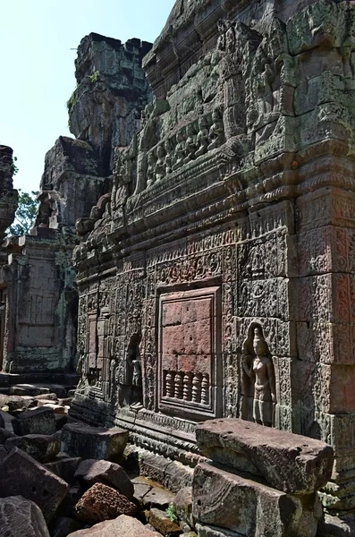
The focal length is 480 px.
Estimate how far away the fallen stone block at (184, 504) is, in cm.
457.8
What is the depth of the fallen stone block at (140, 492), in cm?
540.6
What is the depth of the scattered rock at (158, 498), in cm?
504.3
